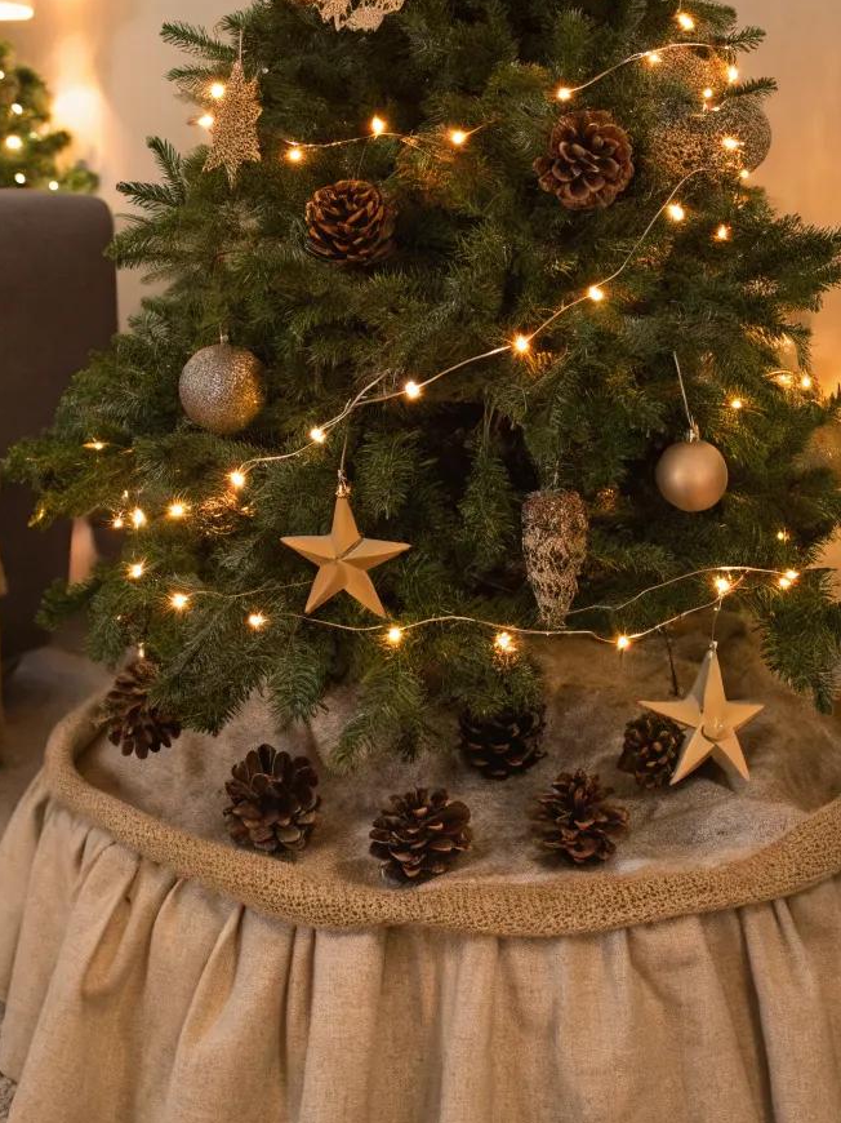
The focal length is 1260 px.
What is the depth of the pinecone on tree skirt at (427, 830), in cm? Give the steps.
Edge pixels: (369, 836), (472, 836)
True span: about 8.6 cm
Apparent span = 472 - 369 = 103 px
Depth = focal length * true span / apparent span = 1260 * 8.6 / 103 = 105.2 cm
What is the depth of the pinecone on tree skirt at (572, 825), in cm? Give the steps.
Edge pixels: (578, 769), (579, 869)
True span: about 8.7 cm
Apparent span = sqrt((579 - 578)^2 + (869 - 769)^2) = 100 px
Depth = focal length * true span / apparent span = 1260 * 8.7 / 100 = 109.6 cm
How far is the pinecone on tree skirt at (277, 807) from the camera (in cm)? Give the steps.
Edge pixels: (270, 744), (270, 855)
True span: about 9.7 cm
Apparent span = 855 - 744 = 111 px
Depth = focal length * true span / apparent span = 1260 * 9.7 / 111 = 110.1 cm
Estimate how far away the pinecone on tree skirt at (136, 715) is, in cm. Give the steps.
Edge pixels: (127, 663), (170, 748)
True span: about 9.1 cm
Apparent span = sqrt((170 - 127)^2 + (748 - 663)^2) = 95 px
Depth = focal length * true span / apparent span = 1260 * 9.1 / 95 = 120.7 cm
